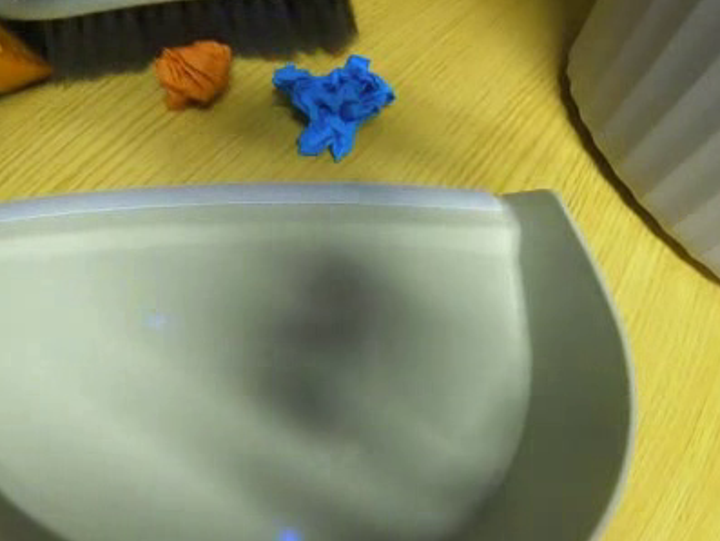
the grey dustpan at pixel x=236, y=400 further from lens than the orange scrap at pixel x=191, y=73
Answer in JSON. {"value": false}
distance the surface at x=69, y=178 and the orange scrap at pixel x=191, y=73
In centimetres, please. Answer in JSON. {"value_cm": 6.9}
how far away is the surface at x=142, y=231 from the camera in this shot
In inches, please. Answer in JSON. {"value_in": 6.4}
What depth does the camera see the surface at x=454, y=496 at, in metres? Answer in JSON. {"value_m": 0.149}
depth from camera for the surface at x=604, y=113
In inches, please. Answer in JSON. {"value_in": 9.3}
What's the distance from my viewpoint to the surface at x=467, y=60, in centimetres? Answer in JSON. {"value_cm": 27.7}
